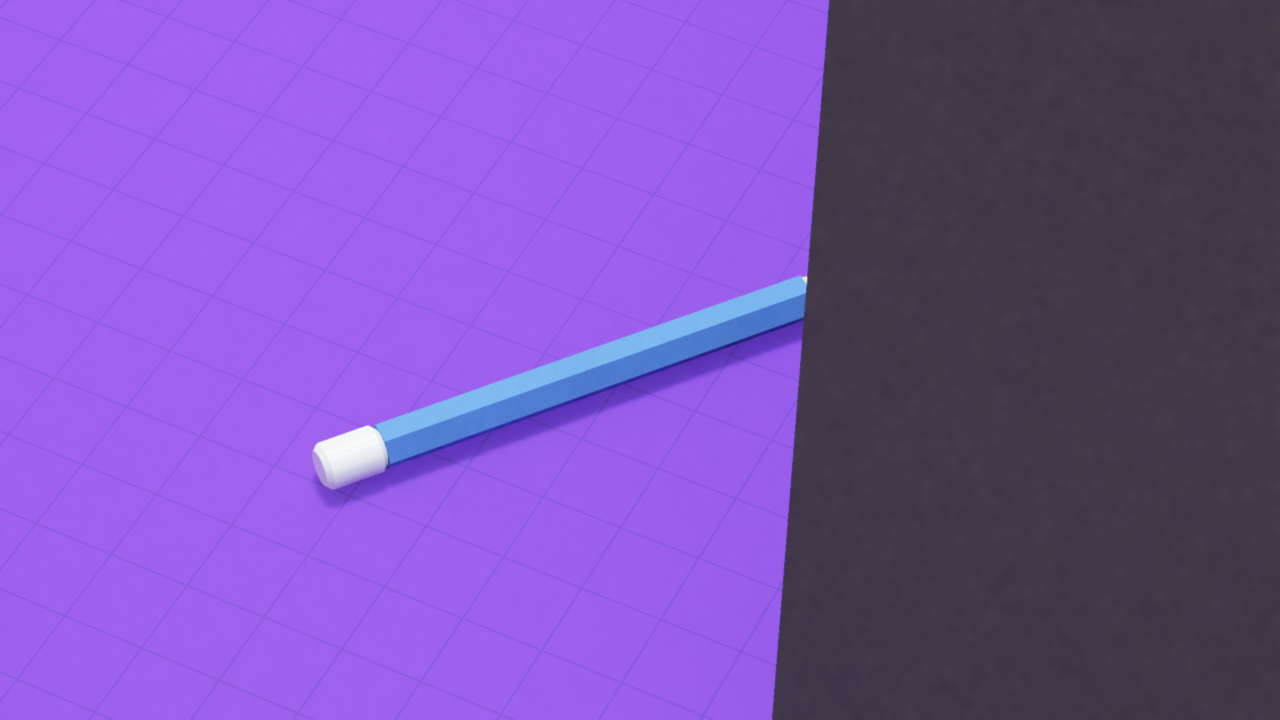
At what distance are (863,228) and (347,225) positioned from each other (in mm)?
211

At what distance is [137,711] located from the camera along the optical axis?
62.8 cm

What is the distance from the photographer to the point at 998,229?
1.629 ft

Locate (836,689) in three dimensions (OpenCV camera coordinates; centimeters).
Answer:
(2.9, 4.9, 57.9)

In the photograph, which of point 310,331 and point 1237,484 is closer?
point 1237,484

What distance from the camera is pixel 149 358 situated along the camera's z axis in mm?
679

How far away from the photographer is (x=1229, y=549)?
521 mm

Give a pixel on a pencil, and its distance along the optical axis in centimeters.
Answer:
(557, 384), 66.7 centimeters

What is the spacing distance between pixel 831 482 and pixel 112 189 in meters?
0.21

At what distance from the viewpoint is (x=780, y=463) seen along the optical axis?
26.21 inches

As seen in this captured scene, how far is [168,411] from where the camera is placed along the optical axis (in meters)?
0.67

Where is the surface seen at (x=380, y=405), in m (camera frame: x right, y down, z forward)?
(-0.045, 0.008, 0.673)

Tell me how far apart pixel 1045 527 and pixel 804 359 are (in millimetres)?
41

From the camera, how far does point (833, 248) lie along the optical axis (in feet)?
1.68

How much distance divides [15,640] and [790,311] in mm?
147

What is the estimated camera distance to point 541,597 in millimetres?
645

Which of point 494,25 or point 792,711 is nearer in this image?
point 792,711

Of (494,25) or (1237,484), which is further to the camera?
(494,25)
